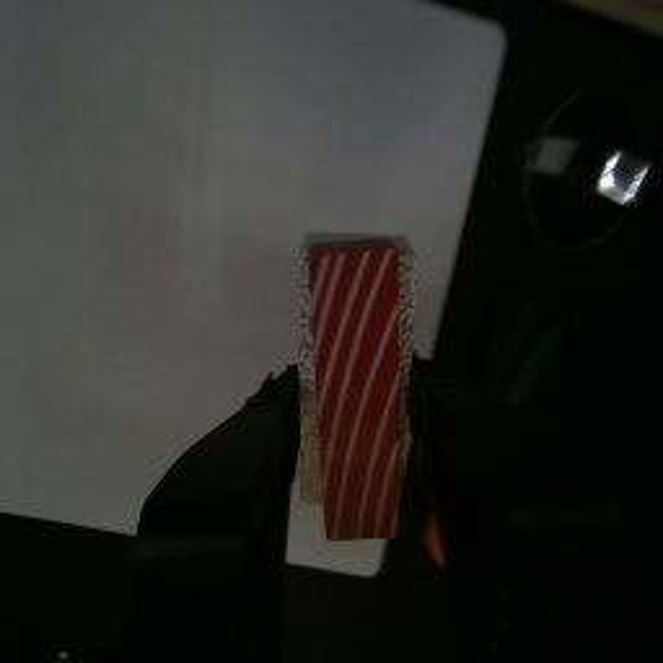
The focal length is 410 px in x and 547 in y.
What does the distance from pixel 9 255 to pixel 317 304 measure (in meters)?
0.219

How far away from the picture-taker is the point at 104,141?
218 mm

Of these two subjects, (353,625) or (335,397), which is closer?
(335,397)

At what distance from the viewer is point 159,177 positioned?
0.733 feet

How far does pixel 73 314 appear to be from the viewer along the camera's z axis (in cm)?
24.4

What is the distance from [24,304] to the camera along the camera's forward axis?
0.242m

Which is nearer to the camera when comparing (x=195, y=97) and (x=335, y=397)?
(x=335, y=397)

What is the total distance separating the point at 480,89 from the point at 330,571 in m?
0.253

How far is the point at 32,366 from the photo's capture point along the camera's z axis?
9.98 inches

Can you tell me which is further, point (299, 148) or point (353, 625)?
point (353, 625)

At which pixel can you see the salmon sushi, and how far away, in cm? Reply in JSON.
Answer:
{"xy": [361, 376], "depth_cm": 12.6}

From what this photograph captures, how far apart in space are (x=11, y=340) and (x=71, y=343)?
3.7 cm

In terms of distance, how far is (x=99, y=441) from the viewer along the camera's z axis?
268 millimetres

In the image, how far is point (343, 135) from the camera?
21.8 centimetres

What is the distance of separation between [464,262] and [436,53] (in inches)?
3.38

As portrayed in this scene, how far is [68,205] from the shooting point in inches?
8.93

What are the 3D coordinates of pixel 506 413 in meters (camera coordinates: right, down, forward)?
(0.042, 0.015, 0.098)

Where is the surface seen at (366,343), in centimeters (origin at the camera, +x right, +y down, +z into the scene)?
(1.0, 0.3, 12.3)
